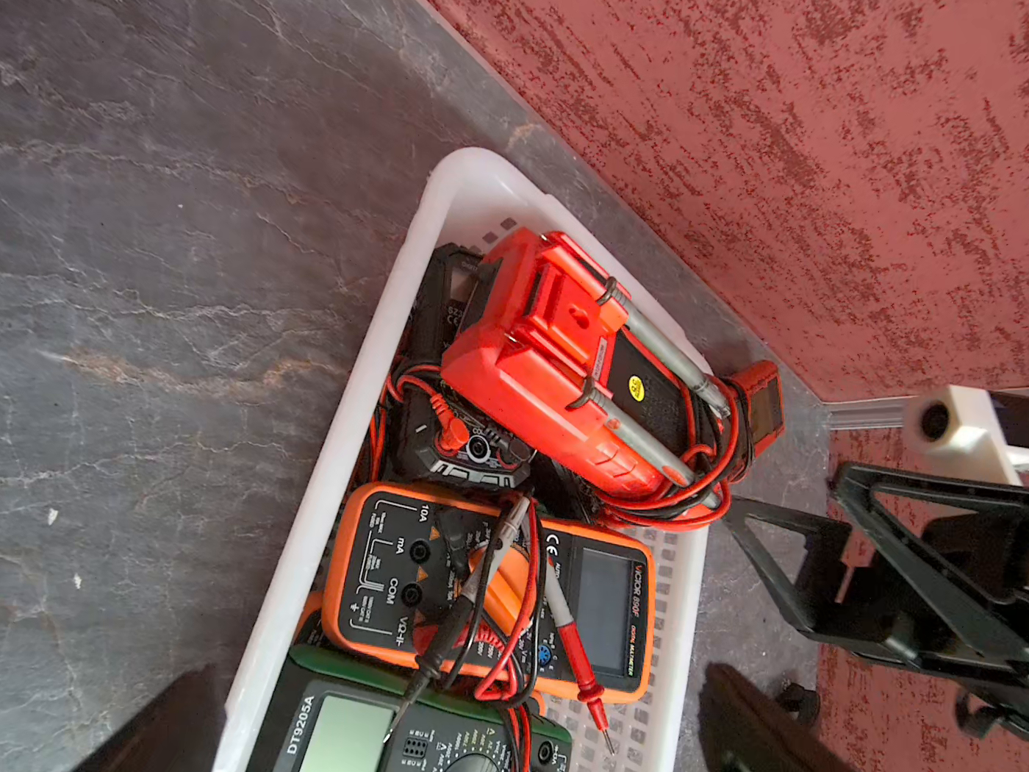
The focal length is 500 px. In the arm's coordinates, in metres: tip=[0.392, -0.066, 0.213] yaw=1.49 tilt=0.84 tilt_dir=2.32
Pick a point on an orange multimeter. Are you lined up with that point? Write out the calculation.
Orange multimeter: at (410, 538)
Where the gripper would land if it went straight down: (292, 595)
Offset right in the image ≈ 0.068 m
Offset up in the image ≈ 0.011 m
Image right, in the arm's axes = (cos(yaw), sin(yaw)) = (cos(1.49), sin(1.49)) = (0.081, 0.997)
Image up, in the arm's axes = (-sin(yaw), cos(yaw)) = (-0.997, 0.081)
Move = offset right × image right + offset up × image up = 0.068 × (0.081, 0.997) + 0.011 × (-0.997, 0.081) = (-0.005, 0.069) m
New position = tip + move = (0.392, -0.066) + (-0.005, 0.069) = (0.387, 0.003) m
Distance to move = √((-0.005)² + 0.069²) = 0.069 m
Lined up (within 0.02 m)? 0.069 ≥ 0.02, so no
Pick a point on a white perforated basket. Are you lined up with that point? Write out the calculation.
White perforated basket: at (478, 198)
Where the gripper would land if it went straight down: (292, 595)
Offset right in the image ≈ 0.091 m
Offset up in the image ≈ 0.167 m
Image right, in the arm's axes = (cos(yaw), sin(yaw)) = (cos(1.49), sin(1.49)) = (0.081, 0.997)
Image up, in the arm's axes = (-sin(yaw), cos(yaw)) = (-0.997, 0.081)
Move = offset right × image right + offset up × image up = 0.091 × (0.081, 0.997) + 0.167 × (-0.997, 0.081) = (-0.159, 0.104) m
New position = tip + move = (0.392, -0.066) + (-0.159, 0.104) = (0.233, 0.038) m
Distance to move = √((-0.159)² + 0.104²) = 0.190 m
Lined up (within 0.02 m)? 0.190 ≥ 0.02, so no
